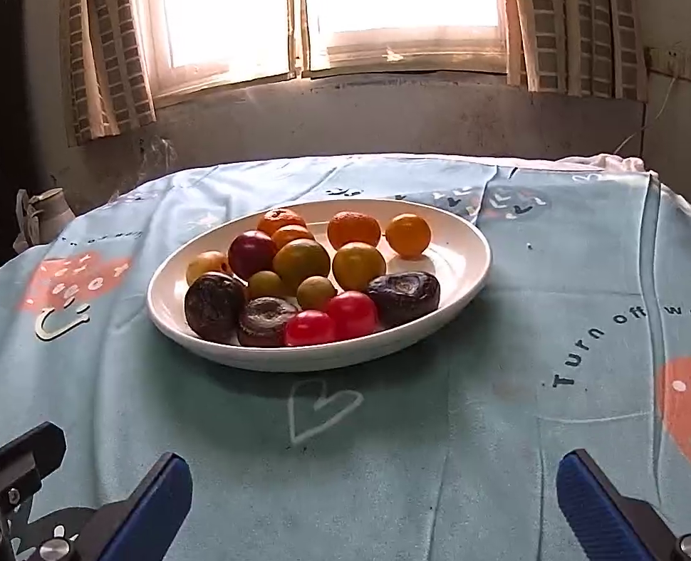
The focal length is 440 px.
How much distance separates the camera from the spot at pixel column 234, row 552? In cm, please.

15.4

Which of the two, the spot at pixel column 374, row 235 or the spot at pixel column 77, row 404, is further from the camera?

spot at pixel column 374, row 235

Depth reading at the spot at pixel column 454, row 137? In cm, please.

109.5

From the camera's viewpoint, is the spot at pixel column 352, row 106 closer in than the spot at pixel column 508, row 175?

no

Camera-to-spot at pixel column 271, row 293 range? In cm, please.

31.0

